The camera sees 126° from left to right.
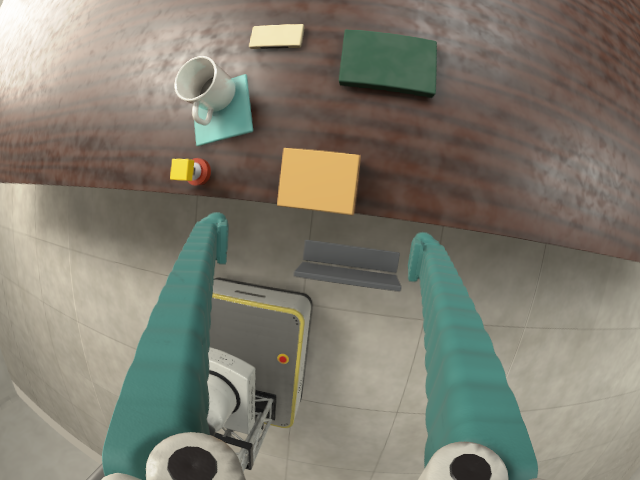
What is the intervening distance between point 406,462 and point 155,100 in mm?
2220

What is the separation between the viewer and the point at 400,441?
56.64 inches

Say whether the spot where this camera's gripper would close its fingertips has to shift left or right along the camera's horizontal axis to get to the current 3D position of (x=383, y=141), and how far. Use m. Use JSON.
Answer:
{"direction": "right", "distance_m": 0.117}

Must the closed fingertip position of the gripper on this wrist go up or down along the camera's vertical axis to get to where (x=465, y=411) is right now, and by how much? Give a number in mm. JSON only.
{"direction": "down", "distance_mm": 42}

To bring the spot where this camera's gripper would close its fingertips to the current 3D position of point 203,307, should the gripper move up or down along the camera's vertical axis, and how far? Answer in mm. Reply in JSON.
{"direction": "down", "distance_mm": 24}

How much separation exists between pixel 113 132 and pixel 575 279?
6.843 feet

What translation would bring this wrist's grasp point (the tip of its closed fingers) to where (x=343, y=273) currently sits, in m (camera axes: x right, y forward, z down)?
(0.041, 0.197, 0.054)

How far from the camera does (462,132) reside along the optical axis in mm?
480

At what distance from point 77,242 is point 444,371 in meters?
2.299

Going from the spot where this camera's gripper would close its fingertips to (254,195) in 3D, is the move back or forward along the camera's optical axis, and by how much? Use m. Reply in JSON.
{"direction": "forward", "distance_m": 0.249}

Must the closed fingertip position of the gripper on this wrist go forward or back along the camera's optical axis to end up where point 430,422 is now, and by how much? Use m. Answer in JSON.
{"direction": "back", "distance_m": 0.219}

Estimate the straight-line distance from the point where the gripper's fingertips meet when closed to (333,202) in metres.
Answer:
0.179

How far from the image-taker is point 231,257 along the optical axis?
4.585ft

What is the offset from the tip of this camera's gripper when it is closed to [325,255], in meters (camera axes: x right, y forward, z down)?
(0.011, 0.242, 0.025)

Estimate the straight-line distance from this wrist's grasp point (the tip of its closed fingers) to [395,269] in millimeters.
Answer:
273

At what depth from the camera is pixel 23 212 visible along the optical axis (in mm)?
1659

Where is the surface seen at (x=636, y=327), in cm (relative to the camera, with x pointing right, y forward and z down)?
(224.9, 110.7, 62.2)

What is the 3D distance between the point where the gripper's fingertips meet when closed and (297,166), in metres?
0.209

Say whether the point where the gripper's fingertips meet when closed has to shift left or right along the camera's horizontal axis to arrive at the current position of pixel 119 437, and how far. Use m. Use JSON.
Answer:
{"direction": "left", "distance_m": 0.042}

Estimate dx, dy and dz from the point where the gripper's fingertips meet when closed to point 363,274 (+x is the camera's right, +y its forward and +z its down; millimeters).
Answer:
(77, 205, 57)
